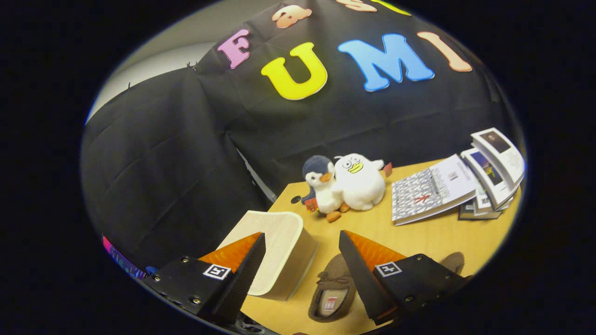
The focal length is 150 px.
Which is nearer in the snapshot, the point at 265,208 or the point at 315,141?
the point at 315,141

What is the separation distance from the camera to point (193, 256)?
25.88 inches

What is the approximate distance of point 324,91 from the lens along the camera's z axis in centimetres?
61.8

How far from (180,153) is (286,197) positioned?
0.767 metres

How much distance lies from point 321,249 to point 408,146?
0.620m

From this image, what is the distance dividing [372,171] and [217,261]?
1.617 ft

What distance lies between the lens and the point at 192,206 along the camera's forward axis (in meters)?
0.767

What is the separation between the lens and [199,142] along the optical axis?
33.74 inches

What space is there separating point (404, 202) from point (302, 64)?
2.606 feet

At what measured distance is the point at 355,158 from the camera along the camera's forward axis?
50.2cm

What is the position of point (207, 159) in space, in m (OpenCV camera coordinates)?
(-0.648, -0.109, 0.897)

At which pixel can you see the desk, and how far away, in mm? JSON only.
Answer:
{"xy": [419, 237], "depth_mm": 279}

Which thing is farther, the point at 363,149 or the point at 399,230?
the point at 363,149

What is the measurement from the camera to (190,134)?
31.68 inches

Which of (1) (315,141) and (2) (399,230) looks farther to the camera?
(1) (315,141)

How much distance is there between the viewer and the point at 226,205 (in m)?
0.951

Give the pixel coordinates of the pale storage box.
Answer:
(280,251)

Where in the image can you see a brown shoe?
[333, 291]

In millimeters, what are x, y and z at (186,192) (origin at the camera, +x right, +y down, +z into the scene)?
(-734, 139, 758)

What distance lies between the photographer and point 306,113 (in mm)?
724
